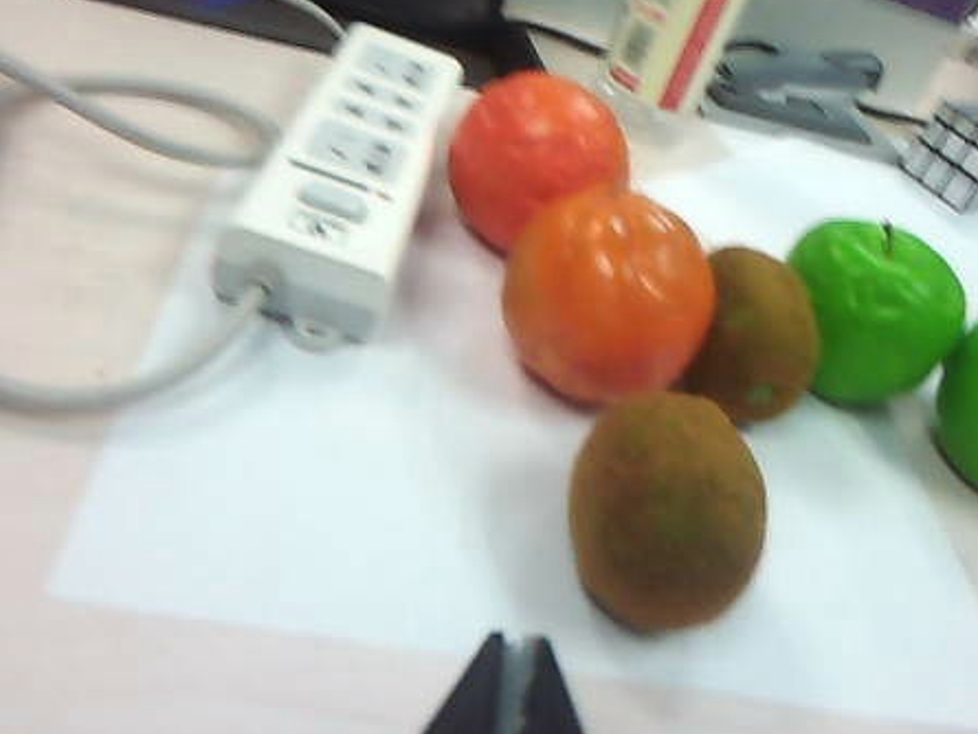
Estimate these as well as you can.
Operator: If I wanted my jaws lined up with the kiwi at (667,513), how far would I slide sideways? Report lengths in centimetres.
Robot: Right 2.2 centimeters.
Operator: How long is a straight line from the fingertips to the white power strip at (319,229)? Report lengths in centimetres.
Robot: 25.7 centimeters.
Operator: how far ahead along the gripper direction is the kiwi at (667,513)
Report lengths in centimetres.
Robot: 13.7 centimeters.
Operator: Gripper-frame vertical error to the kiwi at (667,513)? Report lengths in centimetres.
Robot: Down 11.3 centimeters.
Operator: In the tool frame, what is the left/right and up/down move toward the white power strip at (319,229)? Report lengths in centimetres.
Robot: Left 9.1 centimeters, then down 7.5 centimeters.
